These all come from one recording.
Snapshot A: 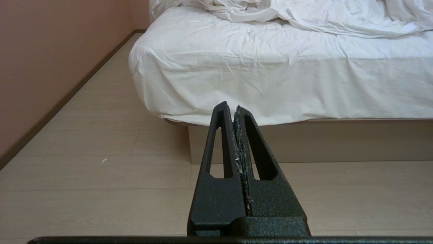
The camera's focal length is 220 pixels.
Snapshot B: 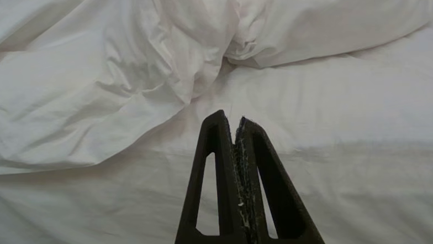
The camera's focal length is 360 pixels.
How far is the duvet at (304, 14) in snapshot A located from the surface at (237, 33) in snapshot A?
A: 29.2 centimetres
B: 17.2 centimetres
A: 29.2 centimetres
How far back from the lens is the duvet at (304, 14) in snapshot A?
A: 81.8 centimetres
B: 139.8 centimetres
A: 81.8 centimetres
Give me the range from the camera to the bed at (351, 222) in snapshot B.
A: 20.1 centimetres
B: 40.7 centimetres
B: 40.7 centimetres
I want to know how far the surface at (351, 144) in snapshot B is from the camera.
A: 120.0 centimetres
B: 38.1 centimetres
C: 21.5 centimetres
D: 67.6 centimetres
B: 38.1 centimetres
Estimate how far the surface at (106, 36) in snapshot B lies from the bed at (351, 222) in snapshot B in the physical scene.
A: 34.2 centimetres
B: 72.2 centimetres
A: 34.2 centimetres
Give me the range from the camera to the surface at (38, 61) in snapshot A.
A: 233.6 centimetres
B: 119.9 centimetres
B: 119.9 centimetres
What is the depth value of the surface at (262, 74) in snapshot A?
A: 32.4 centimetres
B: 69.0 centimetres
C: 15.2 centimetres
B: 69.0 centimetres
